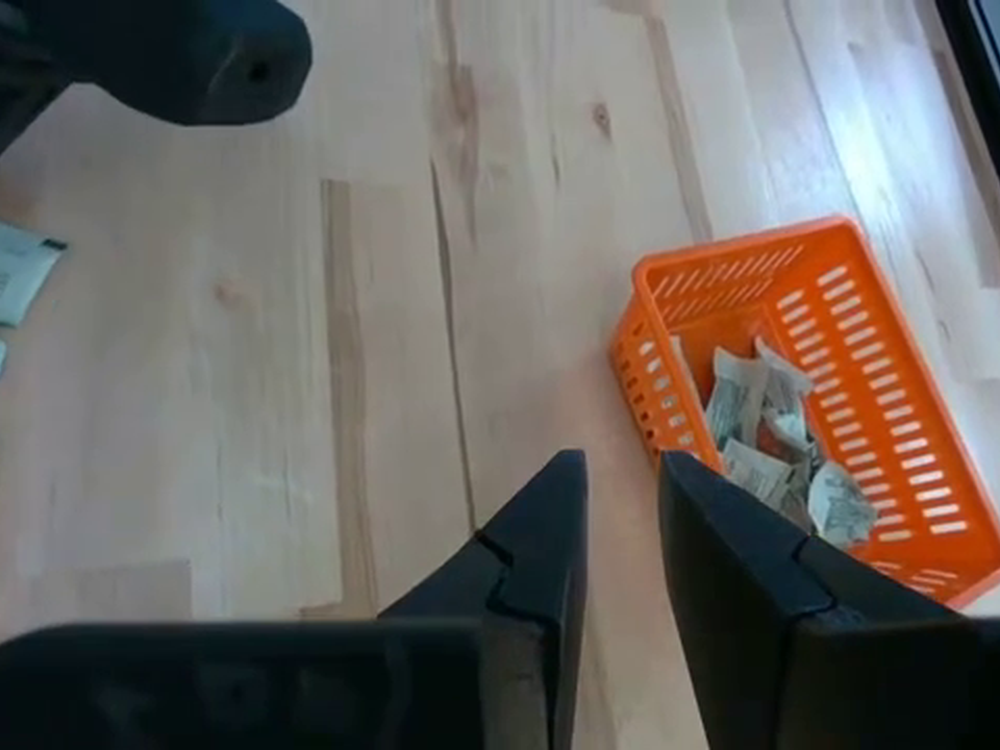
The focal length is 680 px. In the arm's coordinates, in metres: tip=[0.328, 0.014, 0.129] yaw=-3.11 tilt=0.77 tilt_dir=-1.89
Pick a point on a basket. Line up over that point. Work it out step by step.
Basket: pixel (788, 284)
Where the gripper would land: (473, 560)
Offset right in the image: about 0.133 m
Offset up in the image: about 0.121 m
Image right, in the arm's axes = (cos(yaw), sin(yaw)) = (cos(-3.11), sin(-3.11)) = (-1.000, -0.032)
Image up, in the arm's axes = (-sin(yaw), cos(yaw)) = (0.032, -1.000)
Move = offset right * image right + offset up * image up = 0.133 * (-1.000, -0.032) + 0.121 * (0.032, -1.000) = (-0.129, -0.125) m
New position = tip + move = (0.328, 0.014) + (-0.129, -0.125) = (0.199, -0.111) m
Distance to move = sqrt((-0.129)^2 + (-0.125)^2) = 0.180 m
Lined up to begin with (within 0.02 m)? 0.180 >= 0.02, so no
